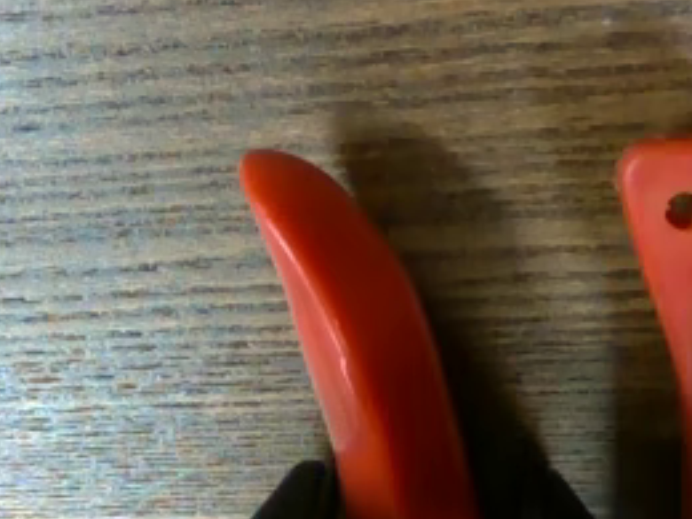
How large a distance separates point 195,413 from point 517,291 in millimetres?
39

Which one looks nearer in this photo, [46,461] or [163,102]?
[163,102]

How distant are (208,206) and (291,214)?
0.043 feet

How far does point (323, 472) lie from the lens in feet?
0.301

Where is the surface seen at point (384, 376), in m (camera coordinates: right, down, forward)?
(0.004, 0.011, 0.082)

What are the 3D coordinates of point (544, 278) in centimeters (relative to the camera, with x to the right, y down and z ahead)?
(2.0, 0.2, 8.7)

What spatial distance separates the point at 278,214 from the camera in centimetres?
8.0

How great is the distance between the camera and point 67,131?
0.289 feet

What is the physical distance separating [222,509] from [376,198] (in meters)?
0.044

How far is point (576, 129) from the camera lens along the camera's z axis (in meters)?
0.080

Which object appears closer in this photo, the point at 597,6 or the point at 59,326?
the point at 597,6

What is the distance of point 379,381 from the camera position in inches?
3.21

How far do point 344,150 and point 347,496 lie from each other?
34 mm

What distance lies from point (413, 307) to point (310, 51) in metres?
0.026

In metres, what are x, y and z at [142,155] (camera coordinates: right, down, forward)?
(-0.020, -0.011, 0.088)

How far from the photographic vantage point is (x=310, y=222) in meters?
0.080

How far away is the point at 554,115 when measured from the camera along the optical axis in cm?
8.0

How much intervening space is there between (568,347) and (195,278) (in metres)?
0.040

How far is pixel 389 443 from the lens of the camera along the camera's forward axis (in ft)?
0.270

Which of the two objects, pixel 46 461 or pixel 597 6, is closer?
pixel 597 6

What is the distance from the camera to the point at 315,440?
0.325ft
